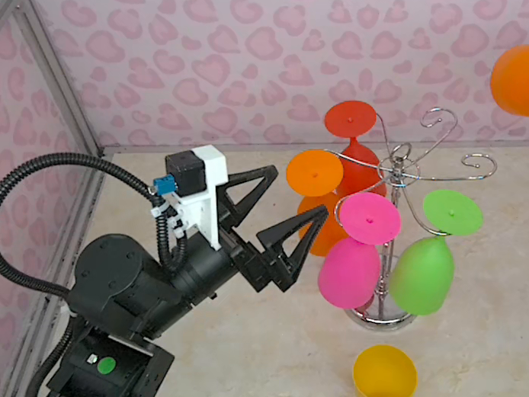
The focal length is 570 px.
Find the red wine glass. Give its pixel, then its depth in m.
(352, 120), 0.815 m
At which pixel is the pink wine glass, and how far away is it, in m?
(370, 221), 0.689 m
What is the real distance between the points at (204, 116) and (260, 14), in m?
0.27
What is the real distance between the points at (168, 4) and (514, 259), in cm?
77.5
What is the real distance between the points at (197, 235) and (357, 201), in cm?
21.7
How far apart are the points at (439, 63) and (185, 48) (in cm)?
48.5
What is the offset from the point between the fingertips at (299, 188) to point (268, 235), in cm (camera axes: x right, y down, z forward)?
-2.2, 4.3, -7.7
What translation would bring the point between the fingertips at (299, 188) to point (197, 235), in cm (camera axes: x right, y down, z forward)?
-9.6, 4.5, -4.2
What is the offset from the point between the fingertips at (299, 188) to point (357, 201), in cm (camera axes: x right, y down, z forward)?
6.4, 1.5, 10.2
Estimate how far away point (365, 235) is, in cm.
67.8
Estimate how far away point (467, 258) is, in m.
1.05
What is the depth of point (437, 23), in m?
1.05
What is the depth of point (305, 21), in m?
1.04
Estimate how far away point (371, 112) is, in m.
0.82
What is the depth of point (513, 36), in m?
1.06
